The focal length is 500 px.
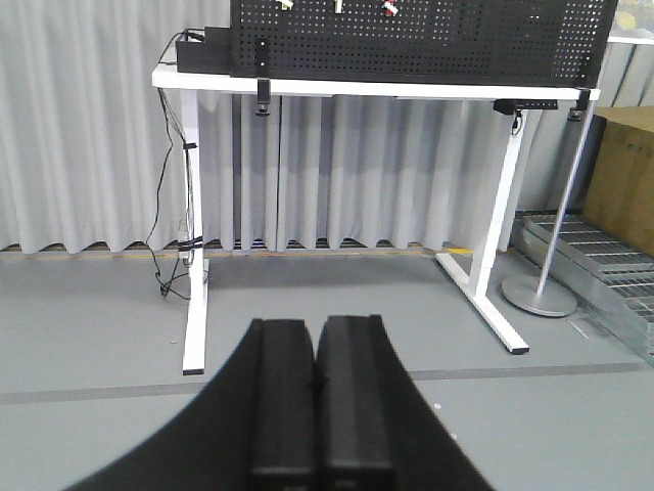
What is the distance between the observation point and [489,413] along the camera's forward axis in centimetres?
141.6

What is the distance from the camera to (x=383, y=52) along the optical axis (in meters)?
1.258

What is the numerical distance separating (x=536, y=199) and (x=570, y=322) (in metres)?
0.818

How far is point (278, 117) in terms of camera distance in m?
1.953

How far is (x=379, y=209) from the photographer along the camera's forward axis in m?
2.230

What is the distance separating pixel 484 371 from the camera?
1.576 metres

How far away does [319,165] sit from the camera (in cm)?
207.6

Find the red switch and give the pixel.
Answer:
[390,7]

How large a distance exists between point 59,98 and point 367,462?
2.064 m

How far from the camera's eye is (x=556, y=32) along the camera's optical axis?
131.8 centimetres

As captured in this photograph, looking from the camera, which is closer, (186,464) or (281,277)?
(186,464)

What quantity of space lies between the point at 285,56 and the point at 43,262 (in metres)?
1.401

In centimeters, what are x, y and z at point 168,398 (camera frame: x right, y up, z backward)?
(-40.2, -47.7, -137.9)

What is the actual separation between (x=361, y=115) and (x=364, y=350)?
6.548ft

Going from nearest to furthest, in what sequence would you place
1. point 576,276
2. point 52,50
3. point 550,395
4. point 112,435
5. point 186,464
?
point 186,464, point 112,435, point 550,395, point 52,50, point 576,276

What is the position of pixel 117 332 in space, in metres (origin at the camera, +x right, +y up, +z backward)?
(-0.639, -0.352, -1.627)

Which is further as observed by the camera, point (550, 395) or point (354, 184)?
point (354, 184)

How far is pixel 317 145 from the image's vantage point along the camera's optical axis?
6.649 feet
